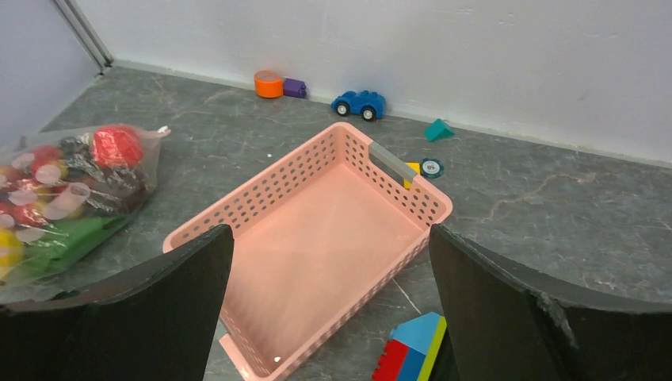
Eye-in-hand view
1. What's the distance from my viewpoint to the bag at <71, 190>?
45.4 cm
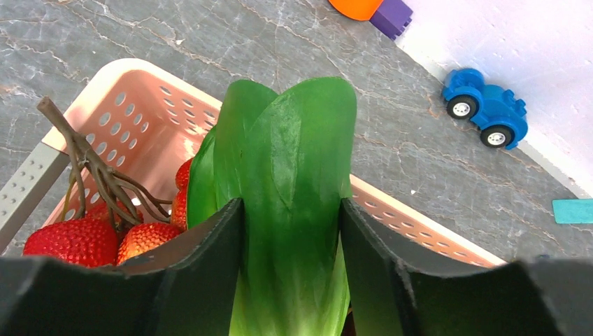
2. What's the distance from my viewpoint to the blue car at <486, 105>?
30.1 cm
